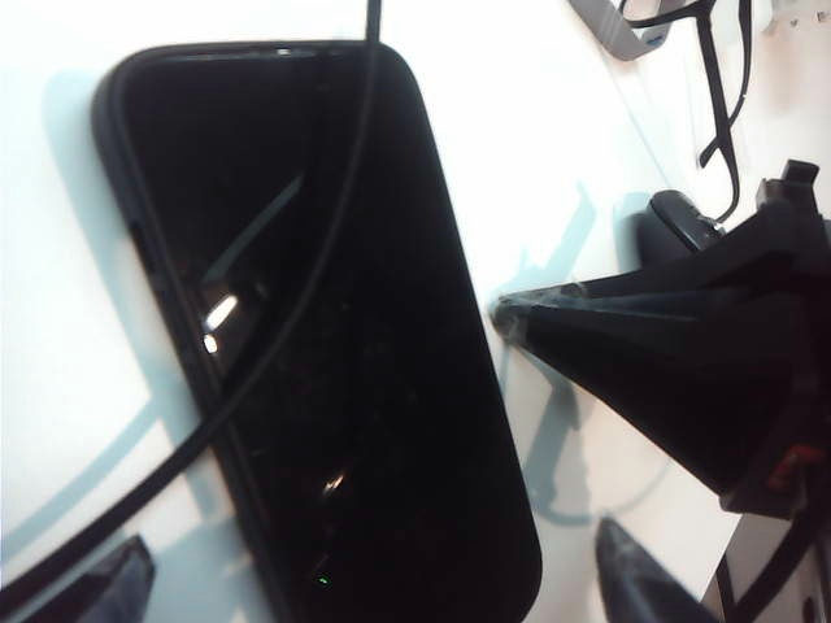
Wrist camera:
How far forward of the tool tip is the black phone, along the tool axis?
=> About 38 millimetres along the axis.
Are you pointing at the black phone closely enough that the miss is under 40 millimetres? Return a boolean.
=> true
